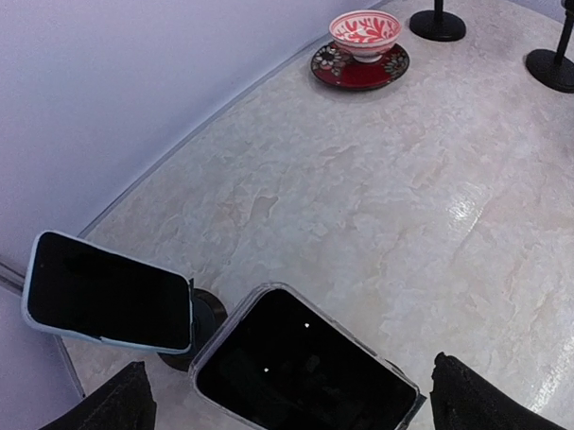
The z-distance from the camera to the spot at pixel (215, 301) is 347 mm.
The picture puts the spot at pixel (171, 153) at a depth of 514 mm.
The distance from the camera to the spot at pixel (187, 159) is 482 mm.
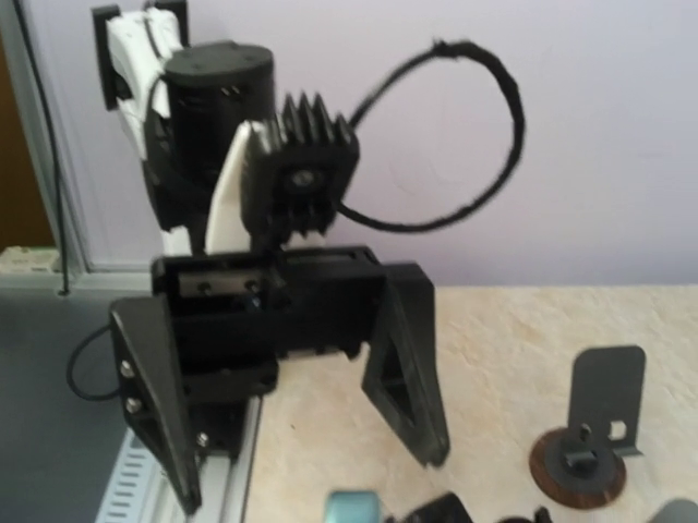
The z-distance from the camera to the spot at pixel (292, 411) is 553 mm.
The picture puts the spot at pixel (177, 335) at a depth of 223 mm.
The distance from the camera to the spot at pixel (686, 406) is 540 mm.
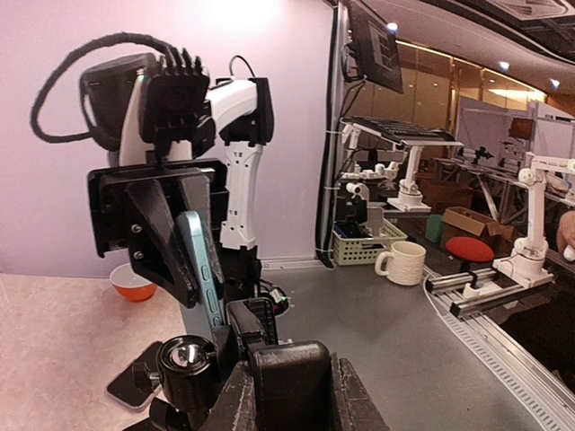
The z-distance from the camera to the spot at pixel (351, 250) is 834 mm.
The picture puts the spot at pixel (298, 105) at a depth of 755 mm.
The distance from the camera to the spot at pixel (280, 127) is 766 mm.
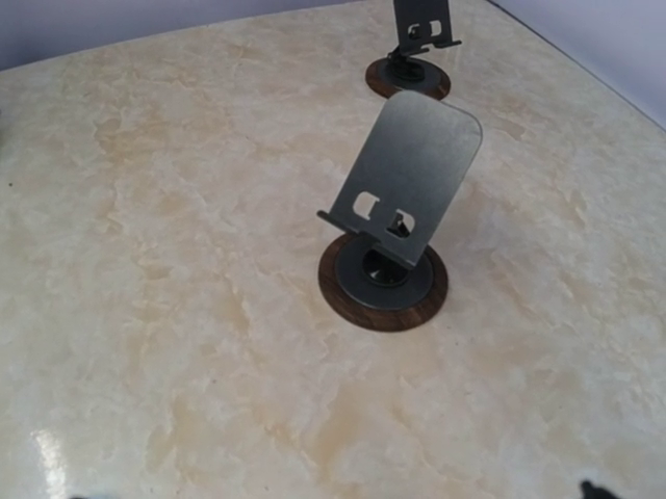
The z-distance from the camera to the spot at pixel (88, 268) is 376 mm.
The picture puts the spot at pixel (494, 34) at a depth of 668 mm.
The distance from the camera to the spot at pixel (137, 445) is 292 mm.
